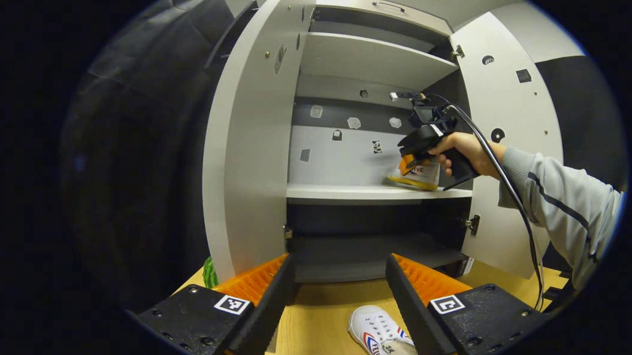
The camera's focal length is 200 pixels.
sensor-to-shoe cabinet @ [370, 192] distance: 0.361 metres
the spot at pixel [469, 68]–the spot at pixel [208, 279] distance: 0.933 metres
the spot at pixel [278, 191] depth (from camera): 0.279 metres
